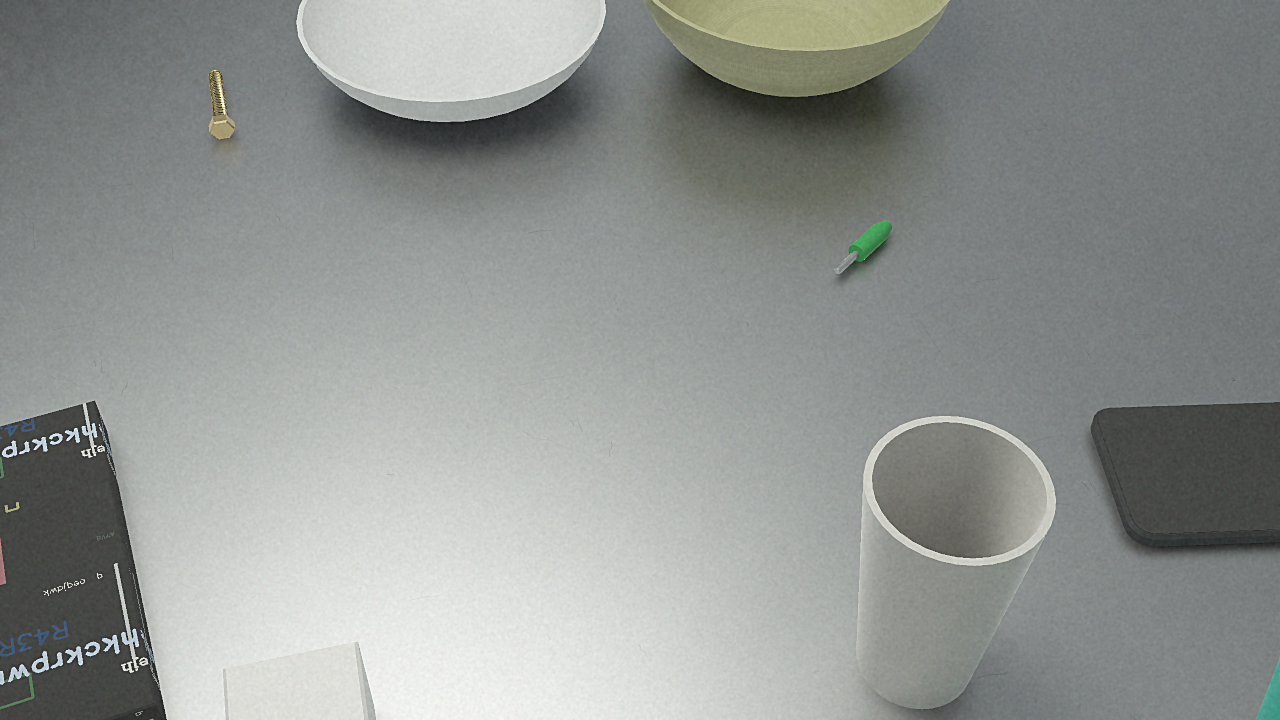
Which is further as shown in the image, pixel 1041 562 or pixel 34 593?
pixel 1041 562

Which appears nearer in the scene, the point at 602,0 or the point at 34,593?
the point at 34,593

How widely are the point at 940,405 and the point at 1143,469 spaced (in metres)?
0.095

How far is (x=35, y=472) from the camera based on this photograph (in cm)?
62.2

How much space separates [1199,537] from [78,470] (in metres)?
0.484

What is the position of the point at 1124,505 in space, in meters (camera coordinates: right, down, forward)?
(0.212, 0.064, 0.632)

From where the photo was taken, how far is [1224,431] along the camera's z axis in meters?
0.661

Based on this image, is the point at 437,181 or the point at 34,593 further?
the point at 437,181

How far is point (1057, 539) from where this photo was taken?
0.628 metres

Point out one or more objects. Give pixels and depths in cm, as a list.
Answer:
- bolt (220,115): 81.4 cm
- plug (866,244): 74.6 cm

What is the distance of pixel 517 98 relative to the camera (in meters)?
0.787

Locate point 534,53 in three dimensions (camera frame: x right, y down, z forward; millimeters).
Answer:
(-64, -185, 871)

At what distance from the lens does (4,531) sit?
60.1cm

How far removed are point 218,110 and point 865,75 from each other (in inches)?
14.45

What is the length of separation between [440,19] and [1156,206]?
1.437ft

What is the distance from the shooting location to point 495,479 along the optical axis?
0.650m

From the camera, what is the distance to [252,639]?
592mm

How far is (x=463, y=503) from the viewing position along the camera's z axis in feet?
2.102
